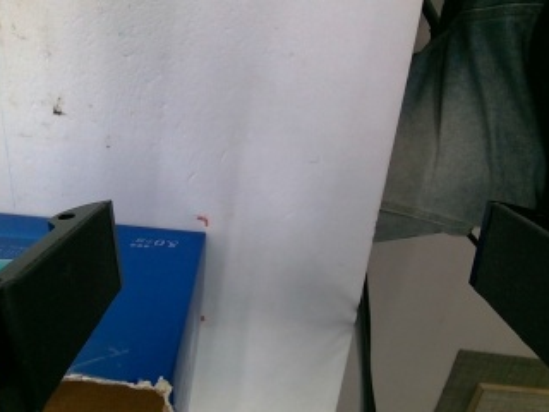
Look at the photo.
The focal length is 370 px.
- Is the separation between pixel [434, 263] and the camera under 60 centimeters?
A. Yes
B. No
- B
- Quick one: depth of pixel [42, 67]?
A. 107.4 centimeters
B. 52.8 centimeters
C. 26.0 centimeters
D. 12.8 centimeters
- C
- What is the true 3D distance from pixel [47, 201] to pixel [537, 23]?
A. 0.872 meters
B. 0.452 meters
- B
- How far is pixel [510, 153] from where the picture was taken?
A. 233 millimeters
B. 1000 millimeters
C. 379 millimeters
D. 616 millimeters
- C
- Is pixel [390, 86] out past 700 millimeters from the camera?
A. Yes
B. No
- B
